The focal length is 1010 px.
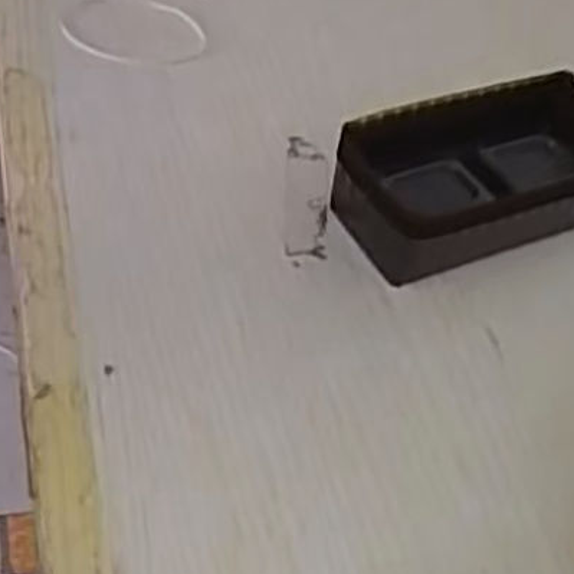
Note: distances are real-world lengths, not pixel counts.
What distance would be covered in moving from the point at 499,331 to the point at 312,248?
0.249 feet

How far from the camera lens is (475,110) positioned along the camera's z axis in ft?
1.325

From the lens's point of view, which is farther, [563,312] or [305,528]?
[563,312]

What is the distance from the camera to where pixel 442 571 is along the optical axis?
299 mm

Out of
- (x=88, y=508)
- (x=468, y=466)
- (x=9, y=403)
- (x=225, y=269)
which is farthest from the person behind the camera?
(x=9, y=403)

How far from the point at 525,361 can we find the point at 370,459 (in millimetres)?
82

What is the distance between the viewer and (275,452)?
0.313 metres

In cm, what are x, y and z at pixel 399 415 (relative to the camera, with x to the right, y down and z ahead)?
(3.7, 4.2, 33.5)

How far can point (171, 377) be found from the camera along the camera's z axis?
0.331 meters

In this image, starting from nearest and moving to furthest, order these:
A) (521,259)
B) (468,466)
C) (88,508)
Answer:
(88,508) → (468,466) → (521,259)

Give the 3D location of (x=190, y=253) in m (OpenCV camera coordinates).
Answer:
(-0.035, -0.012, 0.369)

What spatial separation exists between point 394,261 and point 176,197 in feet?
0.280

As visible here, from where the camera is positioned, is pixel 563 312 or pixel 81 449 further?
pixel 563 312

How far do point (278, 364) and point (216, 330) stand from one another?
0.97 inches

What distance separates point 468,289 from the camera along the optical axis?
1.276ft

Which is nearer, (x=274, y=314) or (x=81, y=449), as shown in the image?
(x=81, y=449)

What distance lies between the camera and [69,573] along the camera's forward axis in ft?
0.908

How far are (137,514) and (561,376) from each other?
0.164 m

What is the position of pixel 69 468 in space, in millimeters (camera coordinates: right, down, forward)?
(-66, 55, 299)

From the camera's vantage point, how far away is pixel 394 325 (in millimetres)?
365

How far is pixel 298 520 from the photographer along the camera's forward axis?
0.989 ft

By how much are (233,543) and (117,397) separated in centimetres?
6.4

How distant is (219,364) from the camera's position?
0.339 meters
